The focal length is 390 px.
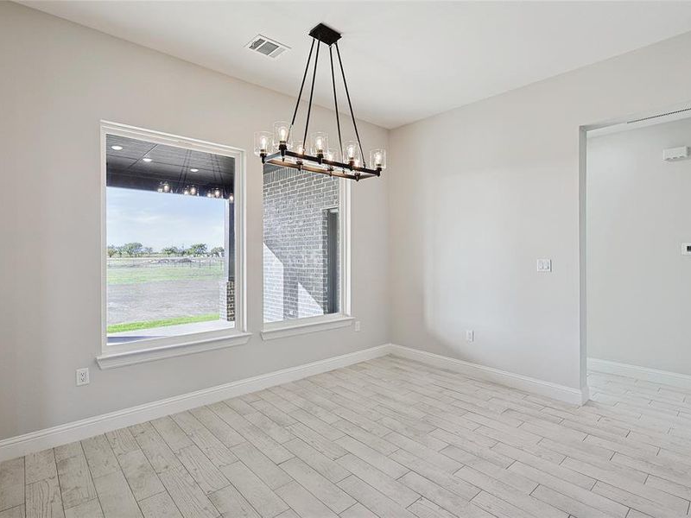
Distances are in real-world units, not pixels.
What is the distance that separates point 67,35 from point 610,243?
537cm

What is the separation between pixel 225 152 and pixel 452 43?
2.15m

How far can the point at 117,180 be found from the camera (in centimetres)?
304

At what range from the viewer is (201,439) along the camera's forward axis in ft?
8.99

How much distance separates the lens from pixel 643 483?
2193 millimetres

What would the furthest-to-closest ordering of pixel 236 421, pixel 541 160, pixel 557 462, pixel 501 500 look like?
1. pixel 541 160
2. pixel 236 421
3. pixel 557 462
4. pixel 501 500

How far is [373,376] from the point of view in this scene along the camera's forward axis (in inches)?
162

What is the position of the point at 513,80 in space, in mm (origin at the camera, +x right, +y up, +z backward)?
(1586, 1687, -3645)

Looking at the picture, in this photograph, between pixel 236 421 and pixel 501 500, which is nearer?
pixel 501 500

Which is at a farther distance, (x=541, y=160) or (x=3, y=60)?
(x=541, y=160)

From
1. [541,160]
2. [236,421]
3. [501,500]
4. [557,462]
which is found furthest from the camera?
[541,160]

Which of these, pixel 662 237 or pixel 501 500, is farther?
pixel 662 237

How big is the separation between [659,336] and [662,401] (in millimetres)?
831

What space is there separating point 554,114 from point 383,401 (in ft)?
10.0

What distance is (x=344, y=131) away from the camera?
4519 millimetres

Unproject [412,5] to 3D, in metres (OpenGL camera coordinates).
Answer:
(0.44, 1.68, -2.56)

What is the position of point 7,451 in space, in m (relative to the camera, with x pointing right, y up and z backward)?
(-2.16, -1.23, -2.46)

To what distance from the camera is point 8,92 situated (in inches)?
98.0

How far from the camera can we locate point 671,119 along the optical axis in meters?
3.85

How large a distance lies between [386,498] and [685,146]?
4.32 m

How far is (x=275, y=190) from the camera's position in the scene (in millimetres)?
3973

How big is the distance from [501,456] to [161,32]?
3810 millimetres

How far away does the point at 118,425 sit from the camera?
2892 millimetres
